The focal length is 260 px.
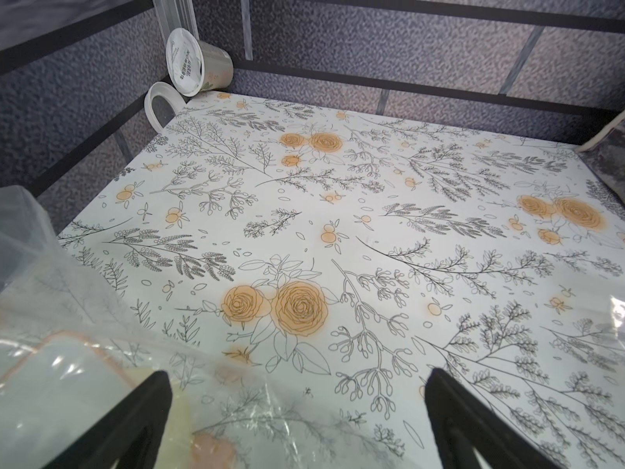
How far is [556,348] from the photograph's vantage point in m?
0.19

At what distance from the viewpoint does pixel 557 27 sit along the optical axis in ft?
1.04

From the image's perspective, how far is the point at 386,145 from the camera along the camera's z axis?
324 mm

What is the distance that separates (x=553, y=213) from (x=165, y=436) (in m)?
0.36

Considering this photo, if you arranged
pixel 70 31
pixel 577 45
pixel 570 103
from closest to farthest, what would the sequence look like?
pixel 70 31
pixel 577 45
pixel 570 103

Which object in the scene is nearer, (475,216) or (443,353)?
(443,353)

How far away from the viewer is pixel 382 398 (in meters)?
0.16

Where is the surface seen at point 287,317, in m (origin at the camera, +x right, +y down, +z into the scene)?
(-0.018, 0.054, 0.183)

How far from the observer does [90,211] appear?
223 mm

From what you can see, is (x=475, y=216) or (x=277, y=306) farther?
(x=475, y=216)

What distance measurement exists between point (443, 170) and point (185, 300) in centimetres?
28.5

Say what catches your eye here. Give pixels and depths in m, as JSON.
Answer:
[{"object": "table", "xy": [361, 182], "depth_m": 0.281}]

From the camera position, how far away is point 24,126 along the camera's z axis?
202 mm

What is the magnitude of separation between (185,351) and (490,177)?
333 millimetres

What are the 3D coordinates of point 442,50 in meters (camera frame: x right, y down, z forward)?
(0.162, -0.218, 0.344)

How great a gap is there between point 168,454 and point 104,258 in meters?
0.14

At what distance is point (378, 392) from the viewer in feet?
0.53

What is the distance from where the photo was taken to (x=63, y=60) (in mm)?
224
